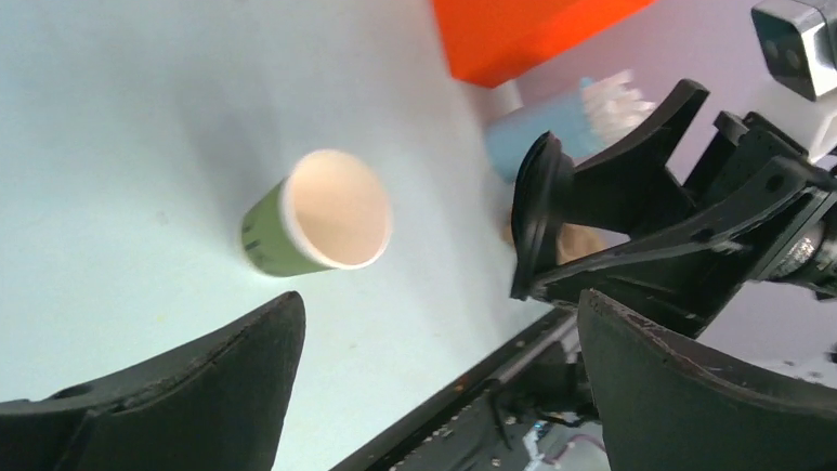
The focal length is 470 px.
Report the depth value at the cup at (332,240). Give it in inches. Looks like 15.6 inches.
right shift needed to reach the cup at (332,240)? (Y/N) N
